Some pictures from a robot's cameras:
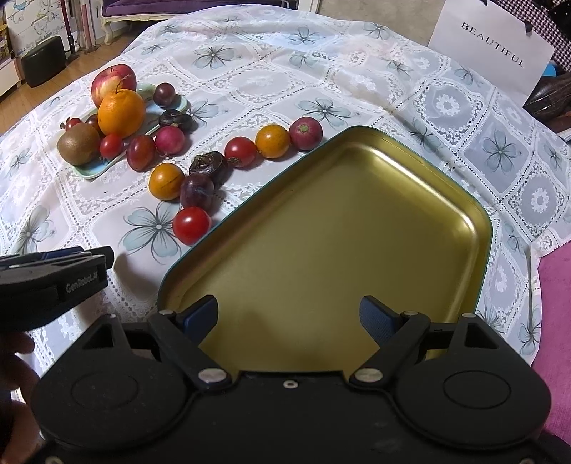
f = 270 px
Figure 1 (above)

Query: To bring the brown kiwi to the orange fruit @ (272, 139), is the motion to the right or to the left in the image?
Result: Right
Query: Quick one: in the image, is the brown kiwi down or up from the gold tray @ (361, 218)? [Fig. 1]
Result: Up
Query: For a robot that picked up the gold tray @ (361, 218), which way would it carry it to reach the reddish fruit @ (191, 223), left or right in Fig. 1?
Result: Left
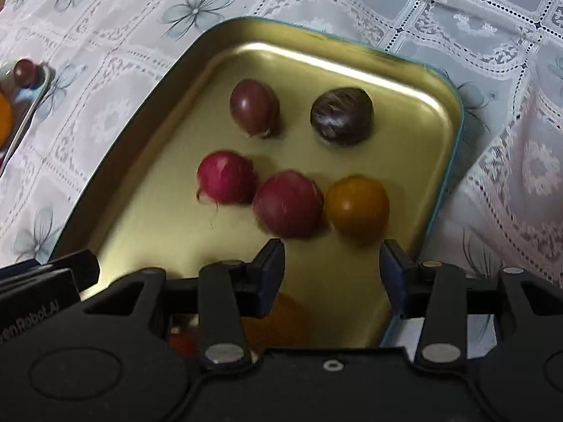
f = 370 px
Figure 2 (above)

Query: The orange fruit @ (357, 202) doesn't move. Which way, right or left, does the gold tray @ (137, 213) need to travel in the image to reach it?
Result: Right
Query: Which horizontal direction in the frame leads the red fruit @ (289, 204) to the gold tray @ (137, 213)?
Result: Left
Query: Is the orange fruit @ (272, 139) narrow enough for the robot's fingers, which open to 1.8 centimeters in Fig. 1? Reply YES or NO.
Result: NO
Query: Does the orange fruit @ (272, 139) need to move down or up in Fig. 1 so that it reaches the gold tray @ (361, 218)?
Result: Down
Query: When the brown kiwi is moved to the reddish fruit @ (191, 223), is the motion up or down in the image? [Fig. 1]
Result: Down
